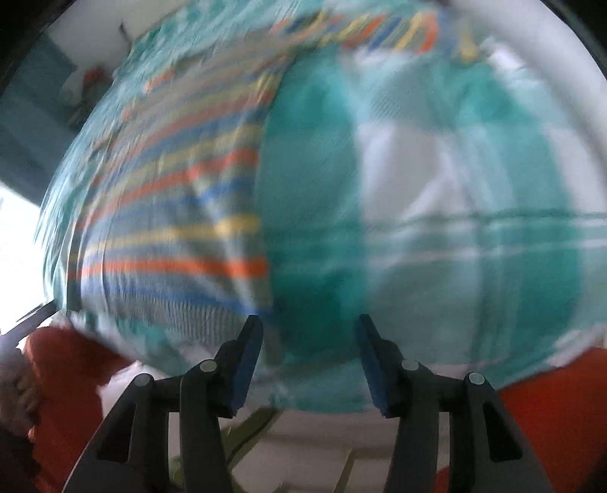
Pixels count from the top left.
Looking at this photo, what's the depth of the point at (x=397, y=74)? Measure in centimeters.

Approximately 15.1 cm

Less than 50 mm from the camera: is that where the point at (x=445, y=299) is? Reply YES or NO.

NO

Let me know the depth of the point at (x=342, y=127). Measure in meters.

Approximately 0.149 m

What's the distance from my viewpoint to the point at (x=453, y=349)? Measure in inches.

Approximately 4.2 in

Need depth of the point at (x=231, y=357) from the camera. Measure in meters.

Approximately 0.080 m

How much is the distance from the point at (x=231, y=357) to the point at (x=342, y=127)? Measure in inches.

Approximately 6.3 in

